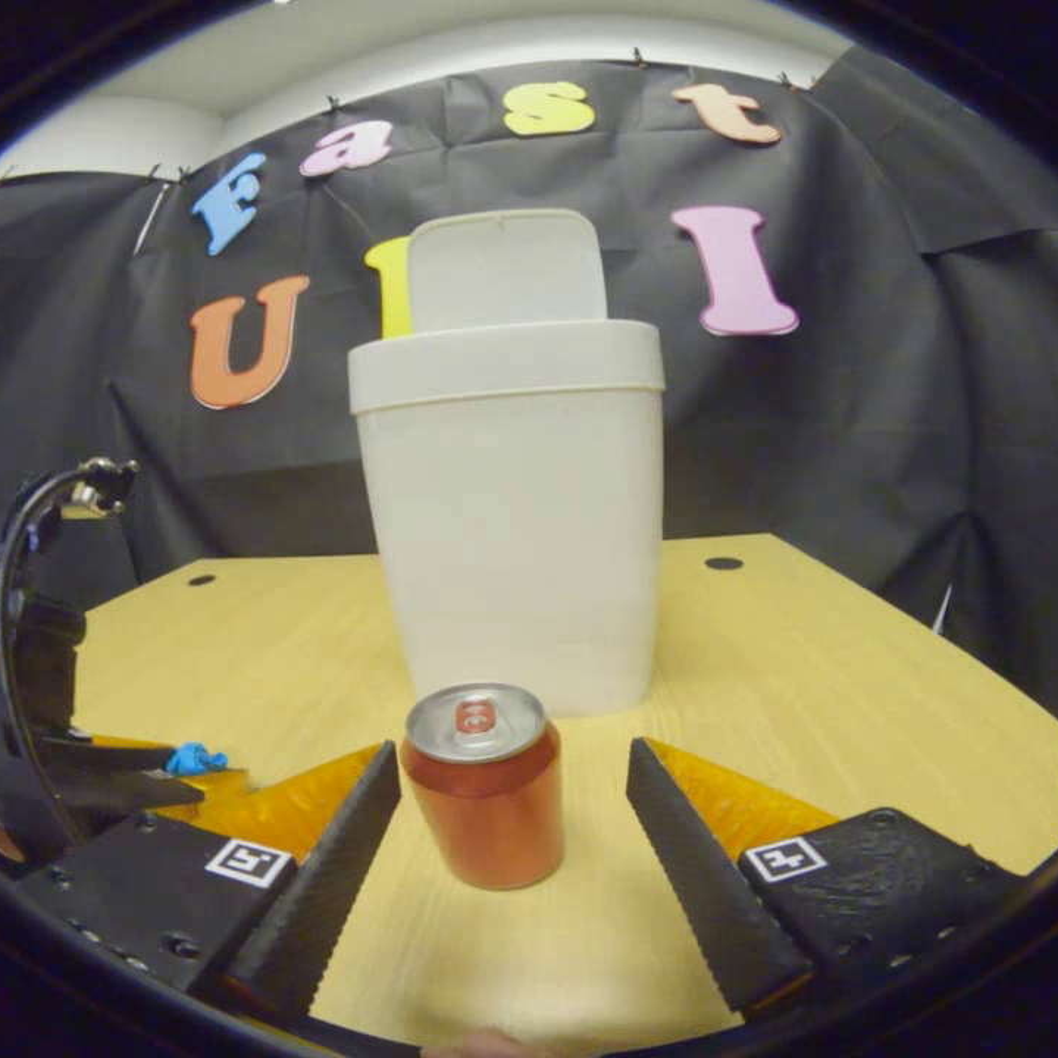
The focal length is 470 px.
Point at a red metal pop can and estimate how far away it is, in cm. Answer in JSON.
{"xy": [484, 786], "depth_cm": 15.0}
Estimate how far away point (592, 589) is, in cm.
30.8
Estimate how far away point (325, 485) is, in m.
0.809
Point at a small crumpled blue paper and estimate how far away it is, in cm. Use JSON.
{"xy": [197, 758], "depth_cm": 21.9}
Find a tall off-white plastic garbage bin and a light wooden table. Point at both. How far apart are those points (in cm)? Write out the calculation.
Tall off-white plastic garbage bin: pixel (510, 529), depth ≈ 29.0 cm
Light wooden table: pixel (863, 676), depth ≈ 30.8 cm
Difference across the image ≈ 33.3 cm
Depth difference = 30.8 - 29.0 = 1.8 cm
Total distance = √(difference across the image² + depth difference²) = √(33.3² + 1.8²) = 33.3 cm
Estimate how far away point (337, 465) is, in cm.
79.4
